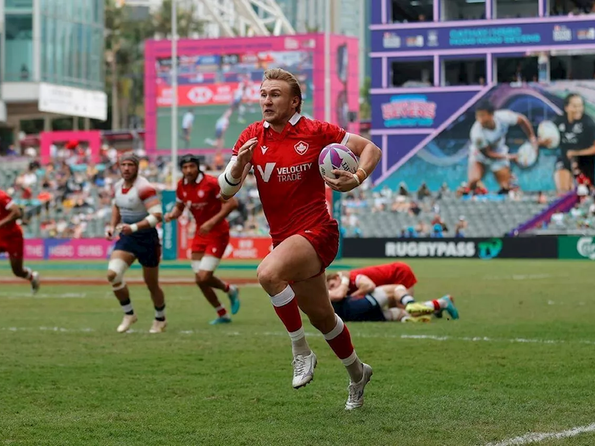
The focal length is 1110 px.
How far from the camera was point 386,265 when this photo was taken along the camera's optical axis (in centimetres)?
1553

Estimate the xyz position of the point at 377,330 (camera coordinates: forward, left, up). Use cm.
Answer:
(1347, -97, -131)

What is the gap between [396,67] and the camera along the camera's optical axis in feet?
182

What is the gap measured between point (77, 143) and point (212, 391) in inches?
2106

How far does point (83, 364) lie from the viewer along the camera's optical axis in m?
10.4

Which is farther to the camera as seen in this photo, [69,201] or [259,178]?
[69,201]

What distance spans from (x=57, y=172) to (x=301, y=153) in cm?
4770

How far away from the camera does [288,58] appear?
205 ft

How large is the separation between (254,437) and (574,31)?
48.3 meters

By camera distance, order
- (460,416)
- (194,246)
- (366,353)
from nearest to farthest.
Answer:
(460,416)
(366,353)
(194,246)

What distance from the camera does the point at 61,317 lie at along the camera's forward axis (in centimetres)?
1615

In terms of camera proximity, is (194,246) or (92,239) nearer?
(194,246)

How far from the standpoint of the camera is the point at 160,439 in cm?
661

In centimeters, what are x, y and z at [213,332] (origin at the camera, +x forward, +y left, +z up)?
(1361, 104, -135)

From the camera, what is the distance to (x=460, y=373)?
30.7 feet

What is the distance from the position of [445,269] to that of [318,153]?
77.4 ft

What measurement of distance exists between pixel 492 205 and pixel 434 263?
10202mm

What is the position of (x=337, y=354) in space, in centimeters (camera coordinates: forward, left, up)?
(773, -28, -92)

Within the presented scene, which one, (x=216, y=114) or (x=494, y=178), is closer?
(x=494, y=178)

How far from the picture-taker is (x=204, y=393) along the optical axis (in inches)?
333

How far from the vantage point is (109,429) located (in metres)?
6.99

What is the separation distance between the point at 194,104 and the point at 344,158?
55.6 metres

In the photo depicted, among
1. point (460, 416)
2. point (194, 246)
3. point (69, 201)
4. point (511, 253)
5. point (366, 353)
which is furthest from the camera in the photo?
point (69, 201)
